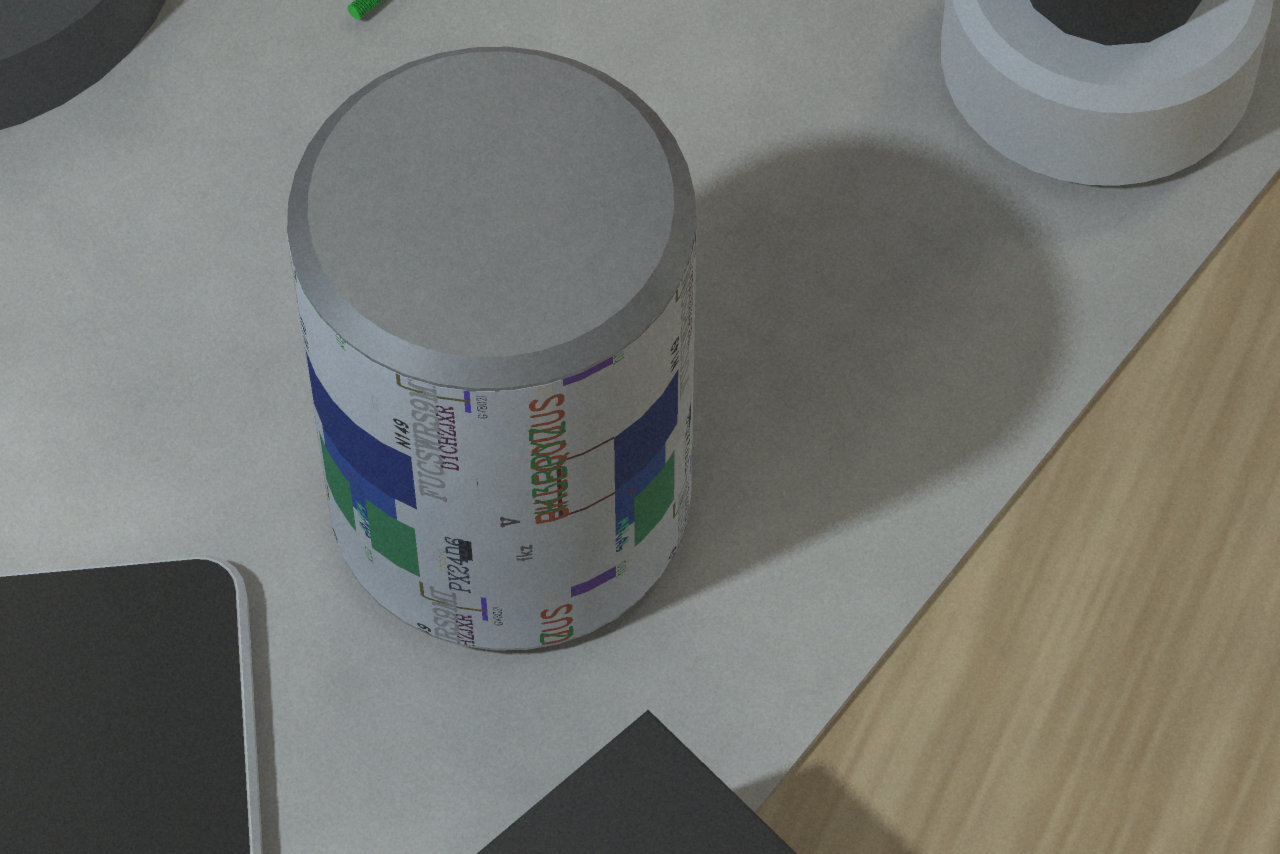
Check the photo: how much farther is the spot at column 1056, row 463 than the spot at column 388, row 322 in inches?
Answer:
4.5 inches
Check the photo: how much farther is the spot at column 718, row 160 than the spot at column 384, row 169 in inches?
Answer:
5.3 inches
What's the camera depth reading for the can near column 499, row 342 in inches?
Answer:
25.9 inches
